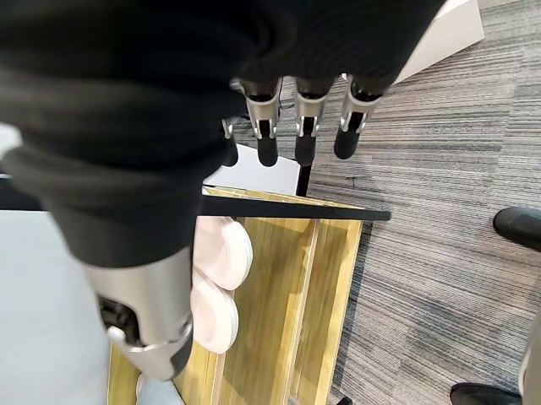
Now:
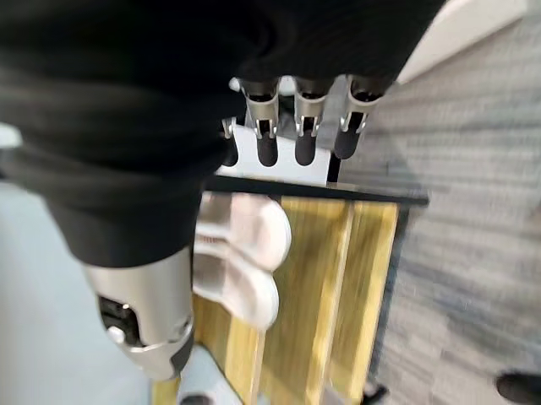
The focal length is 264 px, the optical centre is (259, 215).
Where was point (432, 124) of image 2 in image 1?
[394, 142]
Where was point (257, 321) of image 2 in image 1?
[215, 344]
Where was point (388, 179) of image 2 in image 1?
[354, 193]
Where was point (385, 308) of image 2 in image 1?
[349, 319]
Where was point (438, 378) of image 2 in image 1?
[397, 390]
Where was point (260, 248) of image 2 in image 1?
[221, 269]
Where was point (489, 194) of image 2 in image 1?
[444, 211]
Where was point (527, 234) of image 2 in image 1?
[477, 250]
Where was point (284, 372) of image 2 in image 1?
[248, 388]
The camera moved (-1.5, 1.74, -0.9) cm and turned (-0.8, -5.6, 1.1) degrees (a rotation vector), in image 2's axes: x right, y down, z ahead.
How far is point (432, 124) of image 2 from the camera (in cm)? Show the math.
In image 1: (394, 142)
Lens distortion: small
Corrected for the turn = (394, 142) rotated by (0.8, 5.6, -1.1) degrees = (427, 131)
Parallax in y = 131 - 124 = 7 px, too small to triangulate
Estimated depth ≈ 60.1 cm
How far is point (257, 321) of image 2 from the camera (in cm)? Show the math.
In image 1: (215, 344)
Lens distortion: small
Corrected for the turn = (215, 344) rotated by (0.8, 5.6, -1.1) degrees = (244, 339)
Parallax in y = 339 - 321 = 18 px
Pixels from centre = 339 - 215 = 124 px
Depth = (focal length × move down - pixels from centre × move ahead) / parallax = (264 × 1.74 - 124 × (-0.9)) / 18 = (459.36 - (-111.6)) / 18 = 570.96 / 18 = 31.7 cm
